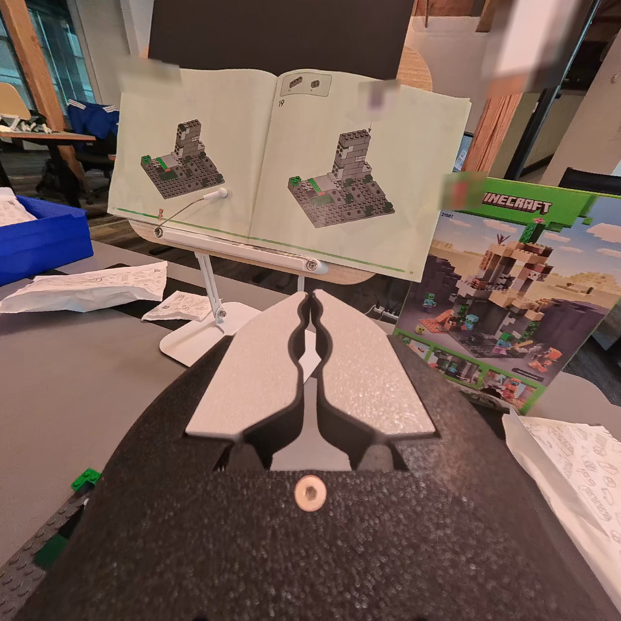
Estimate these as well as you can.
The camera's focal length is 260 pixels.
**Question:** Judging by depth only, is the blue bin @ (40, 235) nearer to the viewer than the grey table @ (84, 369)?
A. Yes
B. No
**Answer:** B.

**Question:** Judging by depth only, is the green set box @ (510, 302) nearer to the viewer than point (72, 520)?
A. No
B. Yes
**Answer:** A.

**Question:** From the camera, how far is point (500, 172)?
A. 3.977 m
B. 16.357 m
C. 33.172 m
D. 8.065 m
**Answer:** A.

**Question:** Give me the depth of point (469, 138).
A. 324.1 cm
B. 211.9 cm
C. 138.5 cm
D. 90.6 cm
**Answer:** B.

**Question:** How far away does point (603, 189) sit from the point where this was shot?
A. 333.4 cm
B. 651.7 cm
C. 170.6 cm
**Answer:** C.

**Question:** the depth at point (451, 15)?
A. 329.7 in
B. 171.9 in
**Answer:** B.

